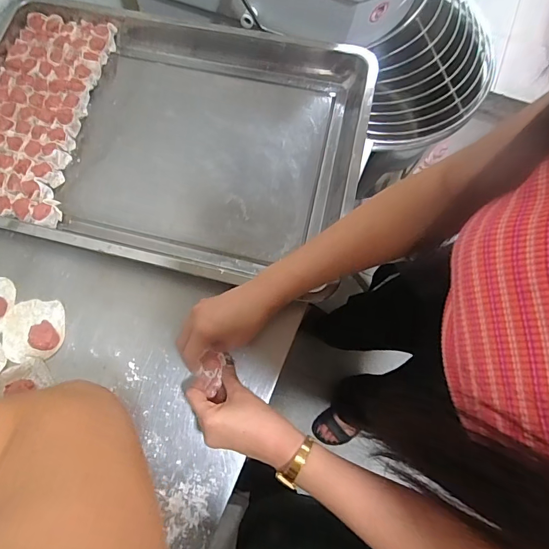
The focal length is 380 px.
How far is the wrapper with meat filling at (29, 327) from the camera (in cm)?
50.1
